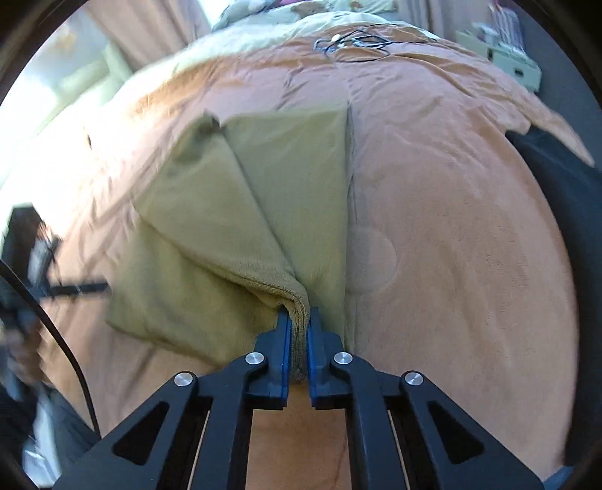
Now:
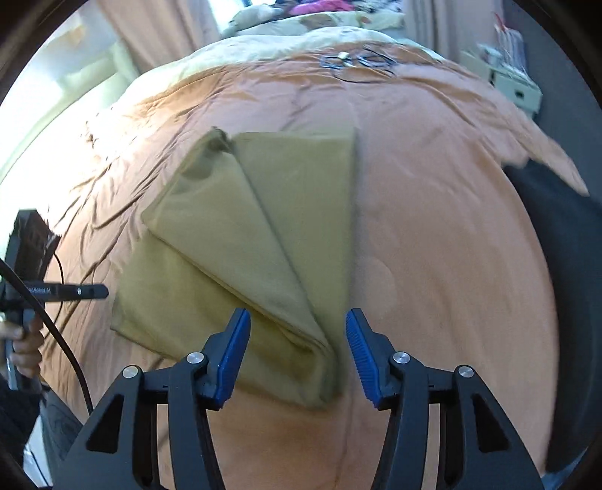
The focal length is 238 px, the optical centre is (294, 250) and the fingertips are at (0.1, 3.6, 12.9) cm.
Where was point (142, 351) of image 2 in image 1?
[135, 343]
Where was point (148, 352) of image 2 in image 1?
[141, 344]
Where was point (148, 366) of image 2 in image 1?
[140, 358]
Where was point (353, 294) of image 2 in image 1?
[350, 265]
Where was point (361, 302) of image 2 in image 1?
[360, 274]
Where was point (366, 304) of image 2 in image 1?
[366, 276]
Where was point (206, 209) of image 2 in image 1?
[196, 191]
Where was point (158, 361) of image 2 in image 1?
[151, 353]
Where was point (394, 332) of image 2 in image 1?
[398, 305]
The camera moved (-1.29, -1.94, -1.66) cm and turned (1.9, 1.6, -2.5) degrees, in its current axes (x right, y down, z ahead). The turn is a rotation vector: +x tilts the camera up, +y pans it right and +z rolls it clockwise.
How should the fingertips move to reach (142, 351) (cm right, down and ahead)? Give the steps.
Match in image 1: (135, 343)
Lens distortion: noticeable, but triangulation still works here
Without the rotation = (135, 343) rotated by (-1.9, -1.6, 2.5) degrees = (119, 347)
Parallax in x = 119 - 142 = -23 px
Pixels from centre = 119 - 294 = -175 px
Depth = (focal length * move right - pixels from centre * move ahead) / parallax = (238 * (-1.29) - (-175) * (-1.66)) / (-23) = (-307.02 - 290.5) / (-23) = -597.52 / (-23) = 26.0 cm
Right of the camera ~ -21.4 cm
Down from the camera ~ 14.1 cm
From the fingertips = (right, down, depth) - fingertips = (-21.4, 14.1, 26.0) - (0.1, 3.6, 12.9) = (-21.5, 10.5, 13.1) cm
Between the fingers? no
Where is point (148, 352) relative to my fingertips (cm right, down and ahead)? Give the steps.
Match in image 1: (141, 344)
Lens distortion: too large to triangulate
Estimated depth ~ 24.9 cm
Right of the camera ~ -19.2 cm
Down from the camera ~ 13.5 cm
From the fingertips = (right, down, depth) - fingertips = (-19.2, 13.5, 24.9) - (0.1, 3.6, 12.9) = (-19.3, 9.9, 12.0) cm
Between the fingers? no
